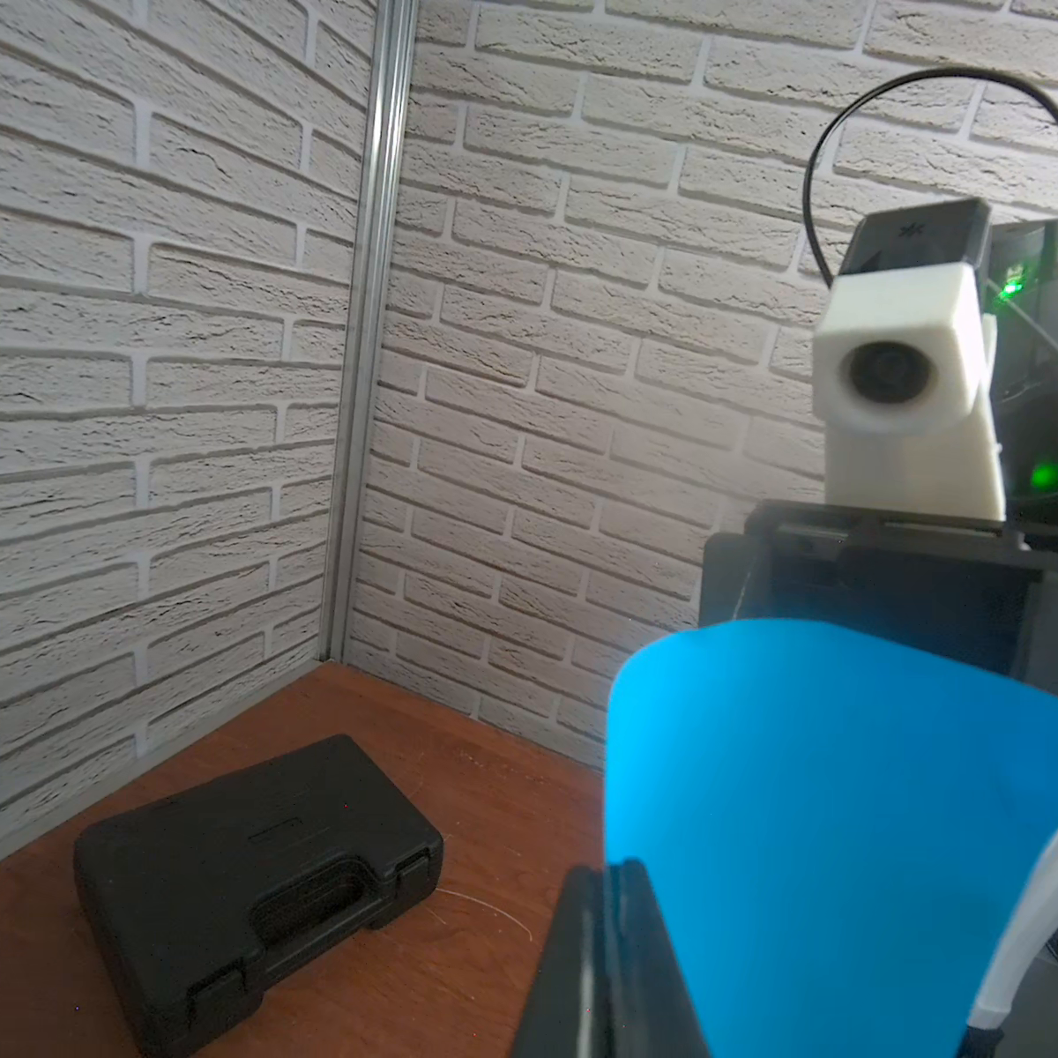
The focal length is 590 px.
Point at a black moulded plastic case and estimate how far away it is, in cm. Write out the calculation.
Position in the image: (262, 879)
Opposite edges: (223, 775), (300, 968)
Apparent span = sqrt((300 - 223)^2 + (968 - 775)^2) = 208 px
True span: about 17.8 cm
Distance = focal length * true span / apparent span = 590 * 17.8 / 208 = 50.5 cm
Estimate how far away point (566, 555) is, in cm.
79.3
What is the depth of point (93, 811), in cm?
55.1
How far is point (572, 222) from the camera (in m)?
0.699
